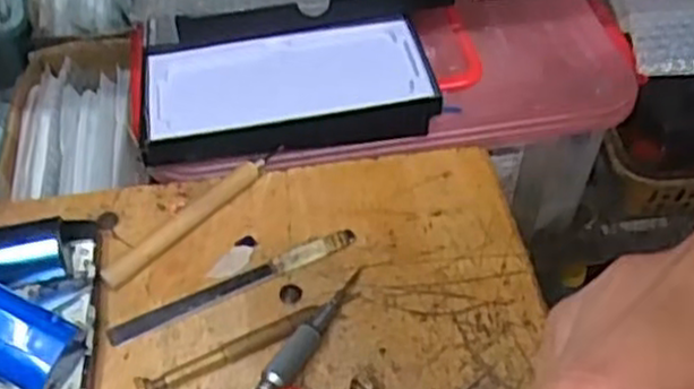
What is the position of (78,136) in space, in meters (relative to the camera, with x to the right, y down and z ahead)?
(-0.197, -0.043, 0.602)

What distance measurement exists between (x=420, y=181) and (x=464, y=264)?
0.188ft

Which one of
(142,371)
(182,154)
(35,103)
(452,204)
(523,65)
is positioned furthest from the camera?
(35,103)

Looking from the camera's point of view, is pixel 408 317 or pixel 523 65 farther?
pixel 523 65

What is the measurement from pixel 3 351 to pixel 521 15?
412 mm

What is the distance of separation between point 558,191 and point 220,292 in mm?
285

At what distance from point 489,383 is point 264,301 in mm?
111

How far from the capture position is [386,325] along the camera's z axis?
1.269 ft

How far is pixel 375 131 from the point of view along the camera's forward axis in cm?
49.1

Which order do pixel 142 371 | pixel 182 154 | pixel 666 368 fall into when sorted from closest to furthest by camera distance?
pixel 666 368 < pixel 142 371 < pixel 182 154

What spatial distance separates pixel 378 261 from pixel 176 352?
0.352ft

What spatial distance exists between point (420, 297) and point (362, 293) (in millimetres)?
27

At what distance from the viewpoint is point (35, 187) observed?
21.71 inches

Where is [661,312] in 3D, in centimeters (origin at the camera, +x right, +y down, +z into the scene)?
(6.6, 2.5, 17.9)

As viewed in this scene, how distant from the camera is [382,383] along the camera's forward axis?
0.366 metres

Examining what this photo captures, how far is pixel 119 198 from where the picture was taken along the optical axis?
437 mm

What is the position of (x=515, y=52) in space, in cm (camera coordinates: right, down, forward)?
(11.1, -9.3, 56.0)

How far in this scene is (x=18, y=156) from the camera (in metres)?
0.570

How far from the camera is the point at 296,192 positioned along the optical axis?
1.443 ft

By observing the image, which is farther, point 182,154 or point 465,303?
point 182,154

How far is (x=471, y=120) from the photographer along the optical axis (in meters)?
0.514

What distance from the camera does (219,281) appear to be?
40.2cm

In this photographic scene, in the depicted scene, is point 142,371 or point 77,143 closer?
point 142,371
